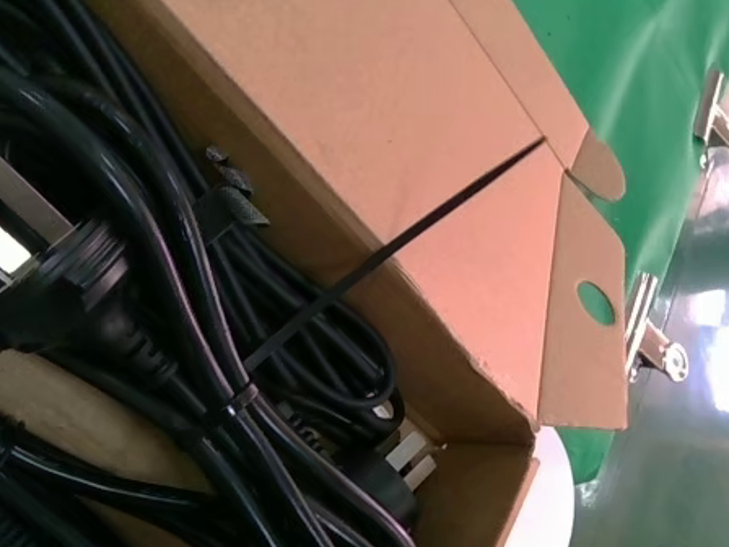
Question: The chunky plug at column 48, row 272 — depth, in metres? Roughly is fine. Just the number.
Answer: 0.14

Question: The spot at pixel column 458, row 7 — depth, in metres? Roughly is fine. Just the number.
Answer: 0.31

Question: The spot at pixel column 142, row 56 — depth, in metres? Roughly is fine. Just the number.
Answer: 0.18

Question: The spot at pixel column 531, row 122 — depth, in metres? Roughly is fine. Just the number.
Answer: 0.33

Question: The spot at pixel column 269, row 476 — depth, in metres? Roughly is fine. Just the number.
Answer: 0.17

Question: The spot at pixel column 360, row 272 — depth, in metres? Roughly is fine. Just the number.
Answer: 0.20

